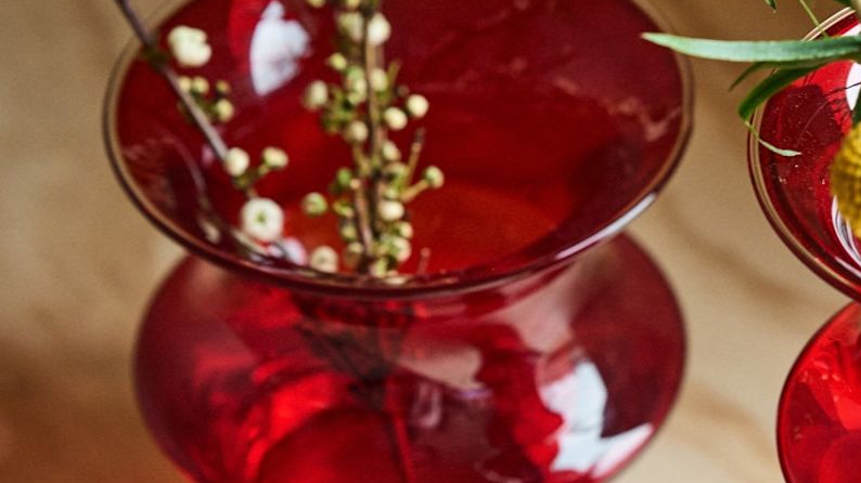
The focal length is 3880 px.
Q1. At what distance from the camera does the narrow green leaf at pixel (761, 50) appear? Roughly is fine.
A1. Around 76 cm

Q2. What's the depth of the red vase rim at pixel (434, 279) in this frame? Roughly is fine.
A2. Around 89 cm

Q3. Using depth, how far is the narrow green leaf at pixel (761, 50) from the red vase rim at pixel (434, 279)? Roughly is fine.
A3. Around 16 cm

